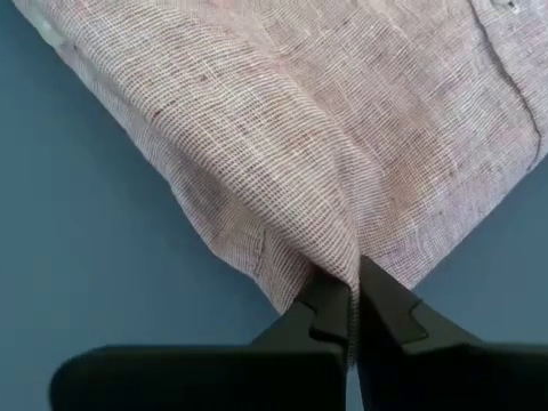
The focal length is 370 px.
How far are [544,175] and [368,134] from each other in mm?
96

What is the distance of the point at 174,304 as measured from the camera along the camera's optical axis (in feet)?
0.454

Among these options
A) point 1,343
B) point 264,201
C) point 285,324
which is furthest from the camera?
point 1,343

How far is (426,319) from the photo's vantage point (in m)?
0.064

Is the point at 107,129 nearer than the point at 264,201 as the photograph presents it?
No

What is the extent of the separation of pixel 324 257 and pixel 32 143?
0.128 m

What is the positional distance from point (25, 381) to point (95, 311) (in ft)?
0.097

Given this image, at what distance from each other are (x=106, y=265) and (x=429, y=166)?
0.123 m

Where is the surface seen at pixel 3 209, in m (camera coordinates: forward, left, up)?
(0.145, 0.099, -0.002)

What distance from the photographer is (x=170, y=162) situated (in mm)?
122

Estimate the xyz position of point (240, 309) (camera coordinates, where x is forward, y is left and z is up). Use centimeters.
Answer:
(13.9, 1.2, -3.9)

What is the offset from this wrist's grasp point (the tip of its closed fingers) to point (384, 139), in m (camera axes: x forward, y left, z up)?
(0.025, -0.020, 0.043)

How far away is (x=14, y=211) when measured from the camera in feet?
0.474

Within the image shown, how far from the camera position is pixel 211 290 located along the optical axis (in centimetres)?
14.0

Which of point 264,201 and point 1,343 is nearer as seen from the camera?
point 264,201

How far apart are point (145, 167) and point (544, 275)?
17.2 centimetres

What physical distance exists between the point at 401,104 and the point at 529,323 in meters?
0.104

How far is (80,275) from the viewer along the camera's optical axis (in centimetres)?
14.0

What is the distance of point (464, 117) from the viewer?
133 mm

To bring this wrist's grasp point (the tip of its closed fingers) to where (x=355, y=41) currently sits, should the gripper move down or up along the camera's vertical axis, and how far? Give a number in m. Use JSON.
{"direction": "up", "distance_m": 0.082}

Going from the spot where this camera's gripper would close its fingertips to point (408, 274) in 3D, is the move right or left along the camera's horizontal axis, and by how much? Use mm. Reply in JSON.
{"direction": "right", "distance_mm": 27}

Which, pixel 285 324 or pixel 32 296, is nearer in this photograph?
pixel 285 324

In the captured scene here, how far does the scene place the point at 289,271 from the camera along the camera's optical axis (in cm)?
10.6

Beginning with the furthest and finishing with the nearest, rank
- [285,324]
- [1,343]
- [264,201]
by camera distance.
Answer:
[1,343], [264,201], [285,324]

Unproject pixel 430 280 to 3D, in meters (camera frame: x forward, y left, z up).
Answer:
(0.147, -0.065, -0.031)

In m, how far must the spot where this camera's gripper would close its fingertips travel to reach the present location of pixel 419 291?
0.056

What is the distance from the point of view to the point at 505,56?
13.9 centimetres
